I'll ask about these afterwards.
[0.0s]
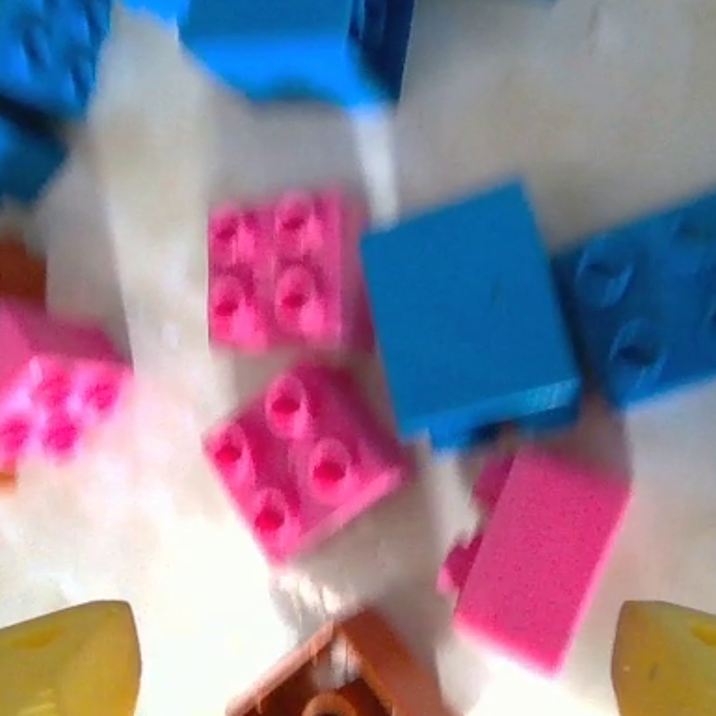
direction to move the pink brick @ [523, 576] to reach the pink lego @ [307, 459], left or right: left
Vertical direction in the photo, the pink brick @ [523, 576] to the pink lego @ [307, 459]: up.
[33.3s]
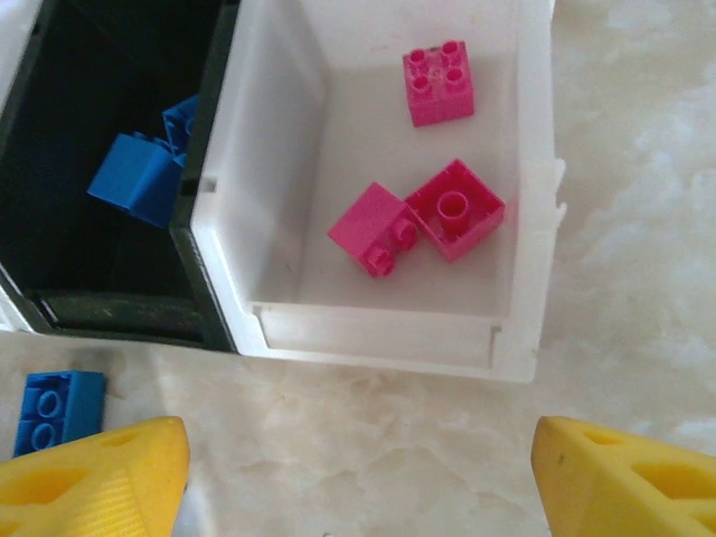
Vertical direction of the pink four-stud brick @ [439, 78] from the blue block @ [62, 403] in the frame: up
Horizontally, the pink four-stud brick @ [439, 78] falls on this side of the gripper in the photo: right
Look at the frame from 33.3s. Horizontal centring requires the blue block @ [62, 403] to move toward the right.
